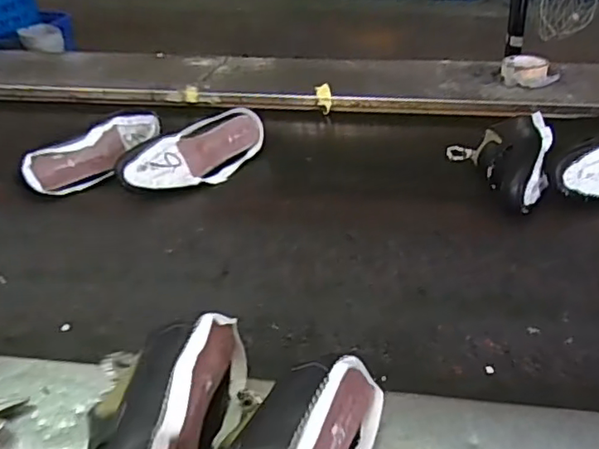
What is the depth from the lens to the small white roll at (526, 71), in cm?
108.7
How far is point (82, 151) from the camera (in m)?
0.886
